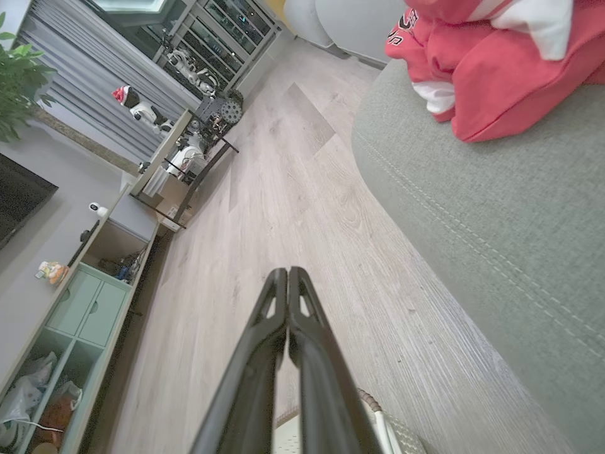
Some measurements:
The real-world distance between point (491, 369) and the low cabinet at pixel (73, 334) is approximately 169 cm.
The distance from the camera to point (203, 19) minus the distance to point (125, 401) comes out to 175 cm.
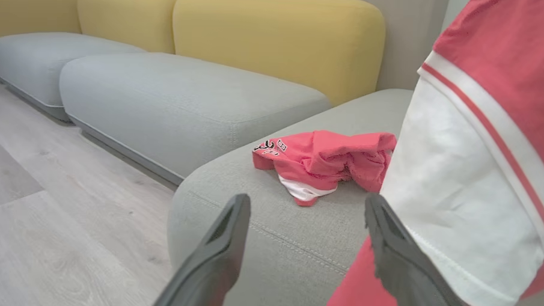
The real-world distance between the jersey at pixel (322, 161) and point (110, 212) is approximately 83 cm.
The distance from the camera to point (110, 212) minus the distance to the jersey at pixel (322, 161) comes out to 58 cm.
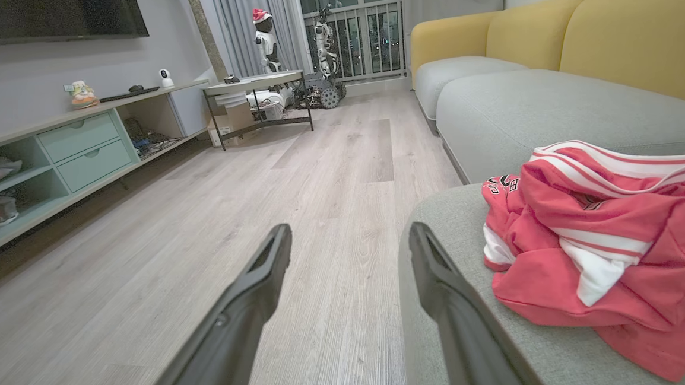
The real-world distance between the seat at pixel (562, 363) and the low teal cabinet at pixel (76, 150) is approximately 187 cm.
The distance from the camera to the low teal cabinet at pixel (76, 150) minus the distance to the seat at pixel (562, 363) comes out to 116 cm.
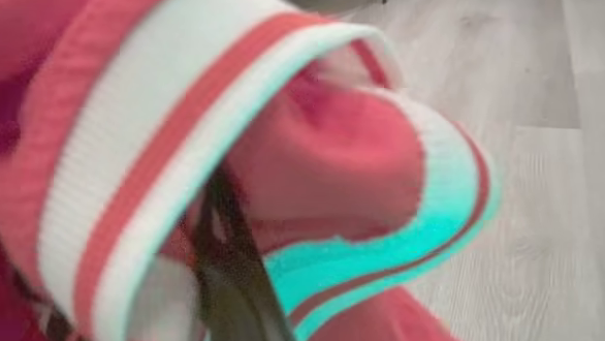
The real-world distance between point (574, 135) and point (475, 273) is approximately 49 cm.
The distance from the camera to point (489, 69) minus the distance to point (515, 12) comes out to -38 cm.
